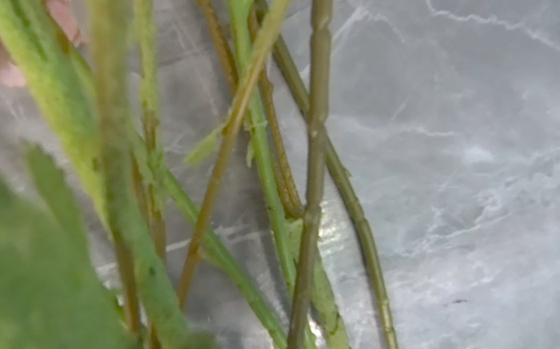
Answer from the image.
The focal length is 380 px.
> dist the surface at (448, 158) to the surface at (502, 255), in centimetres? Tell me briefly.
Estimated: 3.8 cm.
> I'd like to know the distance between the surface at (172, 147) and the surface at (416, 115). Use centimetres. Tell me briefly.
Straight line: 7.8 cm.
> What's the straight distance from the surface at (246, 141) over to the surface at (354, 98), in centimetres? Tell me briefly.
The distance is about 3.6 cm.
> Given the surface at (172, 147) and the surface at (448, 158), return the one closer to the camera. Tell me briefly.
Closer: the surface at (172, 147)
> Estimate depth: the surface at (354, 98). Use centimetres. Tell me briefly.
It's 12.5 cm away.
> Which one's nearer, the surface at (246, 141) or the surface at (502, 255)? Tell me briefly.
Going with the surface at (246, 141).
> What's the camera's distance to the surface at (254, 236), in centimetres? Tell me briefly.
It's about 12.1 cm away.
> So how far away from us is the surface at (416, 115) in this picture, in centimetres? Tell me briefly.
Depth: 13.0 cm.
